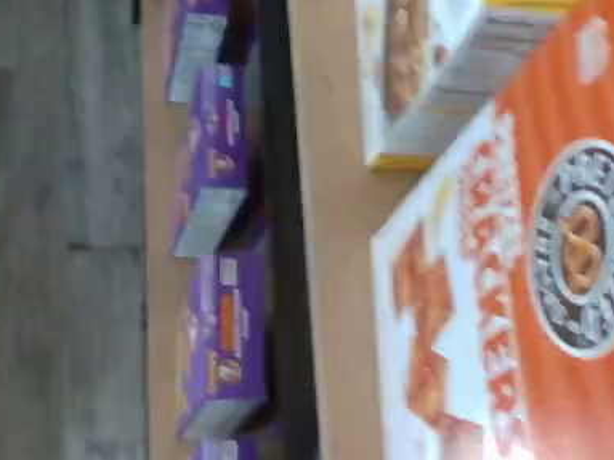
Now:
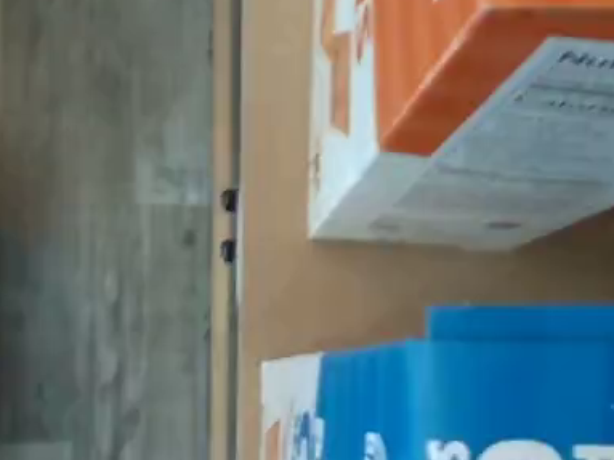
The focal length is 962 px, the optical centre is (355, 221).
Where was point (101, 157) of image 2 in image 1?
[30, 436]
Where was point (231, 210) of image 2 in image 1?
out of view
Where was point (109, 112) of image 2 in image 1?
[39, 389]
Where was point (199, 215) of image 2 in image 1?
out of view
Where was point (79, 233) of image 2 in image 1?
out of view
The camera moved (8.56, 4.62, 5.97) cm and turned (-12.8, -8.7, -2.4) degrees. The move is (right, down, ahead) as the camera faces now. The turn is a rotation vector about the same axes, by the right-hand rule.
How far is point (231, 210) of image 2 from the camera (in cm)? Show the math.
Same point in image 1: out of view, so can't triangulate
Estimated depth ≈ 37.5 cm
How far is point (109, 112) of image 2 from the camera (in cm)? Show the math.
Same point in image 1: (39, 389)
Lens distortion: small
With the camera's turn undone = (39, 389) rotated by (12.8, 8.7, 2.4) degrees = (196, 160)
Parallax in x = 196 - 109 = 87 px
Pixels from centre = 196 - 355 = -159 px
Depth = (focal length · move right - pixels from centre · move ahead) / parallax = (962 · 8.56 - (-159) · 5.97) / 87 = (8234.72 - (-949.23)) / 87 = 9183.95 / 87 = 105.6 cm
